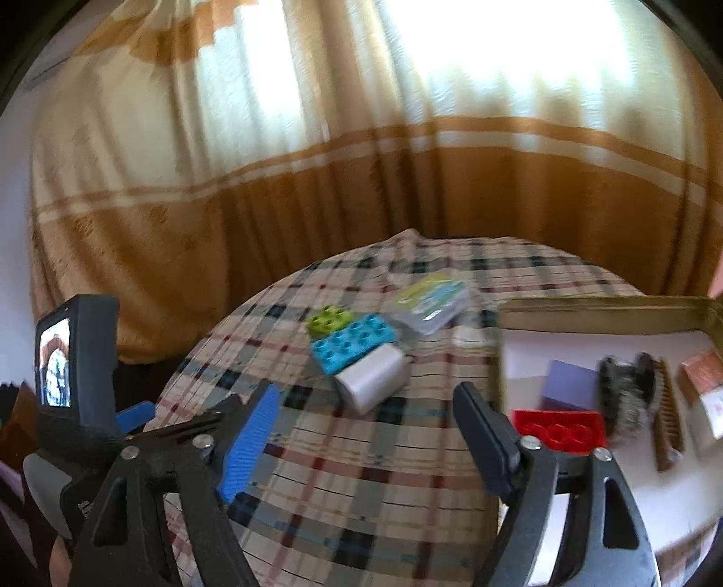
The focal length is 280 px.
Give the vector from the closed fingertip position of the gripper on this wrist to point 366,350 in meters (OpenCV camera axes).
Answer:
(0.001, -0.007, 0.079)

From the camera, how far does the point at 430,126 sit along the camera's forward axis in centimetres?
46.5

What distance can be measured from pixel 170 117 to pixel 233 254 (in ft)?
2.41

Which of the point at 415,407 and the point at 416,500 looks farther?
the point at 415,407

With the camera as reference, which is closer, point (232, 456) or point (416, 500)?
point (232, 456)

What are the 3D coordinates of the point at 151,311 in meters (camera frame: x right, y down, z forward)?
(-0.790, 0.001, 0.813)

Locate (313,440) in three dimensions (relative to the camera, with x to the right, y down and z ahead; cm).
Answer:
(-3.7, 9.6, 18.9)

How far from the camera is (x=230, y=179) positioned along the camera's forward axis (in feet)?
3.26

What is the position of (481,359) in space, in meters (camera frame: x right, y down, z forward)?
(0.099, 0.041, 0.220)

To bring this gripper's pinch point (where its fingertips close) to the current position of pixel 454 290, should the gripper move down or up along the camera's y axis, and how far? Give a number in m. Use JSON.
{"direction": "up", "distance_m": 0.057}

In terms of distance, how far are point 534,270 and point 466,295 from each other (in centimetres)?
11.7

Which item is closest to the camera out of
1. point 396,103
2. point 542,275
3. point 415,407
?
point 415,407

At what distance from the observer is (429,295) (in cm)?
26.5

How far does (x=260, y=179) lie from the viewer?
35.19 inches

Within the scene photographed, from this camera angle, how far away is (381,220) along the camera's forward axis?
0.68m

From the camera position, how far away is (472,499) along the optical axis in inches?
5.17

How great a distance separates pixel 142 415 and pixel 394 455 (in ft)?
0.72

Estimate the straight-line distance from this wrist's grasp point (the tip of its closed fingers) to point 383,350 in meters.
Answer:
0.07

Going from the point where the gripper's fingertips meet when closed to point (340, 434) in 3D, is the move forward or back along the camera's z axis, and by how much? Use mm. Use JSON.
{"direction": "forward", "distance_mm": 61}

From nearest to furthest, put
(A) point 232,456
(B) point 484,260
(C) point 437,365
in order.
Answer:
1. (A) point 232,456
2. (C) point 437,365
3. (B) point 484,260

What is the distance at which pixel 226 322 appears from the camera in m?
0.33

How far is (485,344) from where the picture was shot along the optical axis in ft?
0.76

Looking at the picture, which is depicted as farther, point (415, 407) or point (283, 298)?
point (283, 298)

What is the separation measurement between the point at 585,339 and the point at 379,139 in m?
0.58

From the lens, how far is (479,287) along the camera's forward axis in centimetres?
29.6

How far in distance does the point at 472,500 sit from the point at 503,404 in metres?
0.07

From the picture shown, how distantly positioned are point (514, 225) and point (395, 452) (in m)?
0.49
